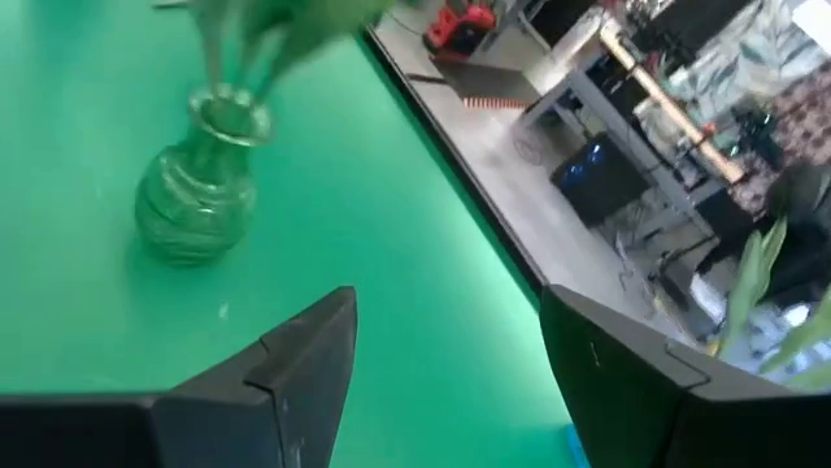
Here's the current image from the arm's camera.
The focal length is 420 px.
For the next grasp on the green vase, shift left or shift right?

The answer is left.

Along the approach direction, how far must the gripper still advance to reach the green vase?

It's 5.9 inches.

